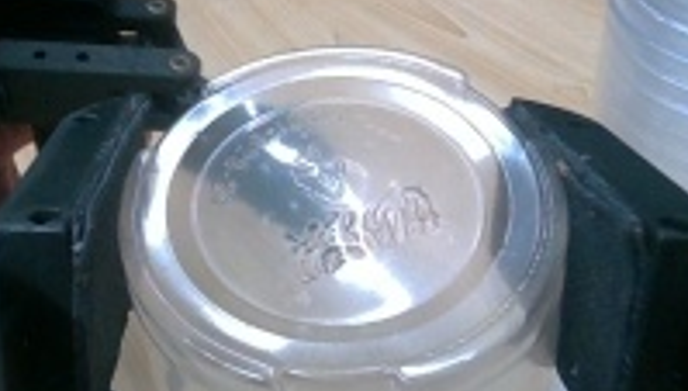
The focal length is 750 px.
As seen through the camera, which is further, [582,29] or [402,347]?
[582,29]

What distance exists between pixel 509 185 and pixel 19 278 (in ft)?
0.165

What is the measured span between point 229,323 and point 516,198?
0.032 meters

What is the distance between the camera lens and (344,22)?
0.457 m

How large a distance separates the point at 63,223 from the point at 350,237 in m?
0.028

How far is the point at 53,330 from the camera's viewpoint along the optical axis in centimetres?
6.9

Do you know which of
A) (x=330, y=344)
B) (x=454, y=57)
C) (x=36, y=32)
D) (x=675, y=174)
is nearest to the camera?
(x=330, y=344)

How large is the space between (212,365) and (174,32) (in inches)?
5.33

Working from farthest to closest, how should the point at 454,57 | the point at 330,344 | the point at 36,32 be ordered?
the point at 454,57
the point at 36,32
the point at 330,344

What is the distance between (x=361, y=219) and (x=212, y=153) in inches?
0.70

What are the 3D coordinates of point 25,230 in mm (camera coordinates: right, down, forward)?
(-29, 3, 65)

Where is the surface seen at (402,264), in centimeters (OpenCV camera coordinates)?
(0.5, 0.7, 7.6)

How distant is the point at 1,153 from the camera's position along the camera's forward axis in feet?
0.603

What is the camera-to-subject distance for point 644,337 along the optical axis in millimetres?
76

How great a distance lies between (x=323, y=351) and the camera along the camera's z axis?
7.0 cm

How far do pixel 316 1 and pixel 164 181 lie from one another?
1.357 ft

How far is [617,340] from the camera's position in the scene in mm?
78

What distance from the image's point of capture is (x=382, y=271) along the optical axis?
0.075 m

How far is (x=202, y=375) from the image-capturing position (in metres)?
0.073

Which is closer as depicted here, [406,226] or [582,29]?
[406,226]

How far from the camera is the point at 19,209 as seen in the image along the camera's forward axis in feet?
0.224

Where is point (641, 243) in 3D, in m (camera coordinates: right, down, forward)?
(0.027, 0.004, 0.074)

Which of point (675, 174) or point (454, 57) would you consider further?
point (454, 57)
